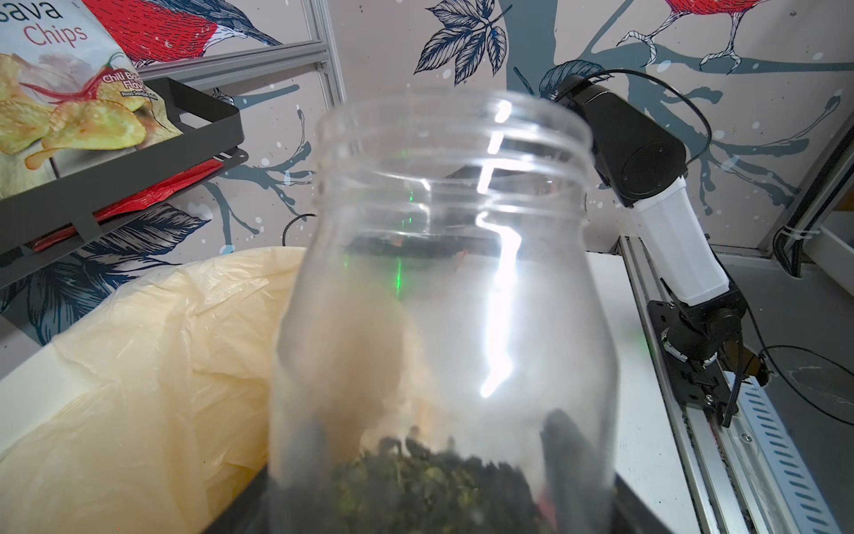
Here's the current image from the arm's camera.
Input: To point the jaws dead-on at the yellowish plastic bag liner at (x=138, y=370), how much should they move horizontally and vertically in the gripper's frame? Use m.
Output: 0.230 m to the left and 0.094 m down.
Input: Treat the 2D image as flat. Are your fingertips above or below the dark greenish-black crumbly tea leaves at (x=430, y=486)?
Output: Above.
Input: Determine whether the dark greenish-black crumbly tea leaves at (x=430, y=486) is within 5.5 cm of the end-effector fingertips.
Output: Yes.
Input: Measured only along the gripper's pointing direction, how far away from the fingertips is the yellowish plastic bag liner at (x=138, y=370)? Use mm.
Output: 116 mm.
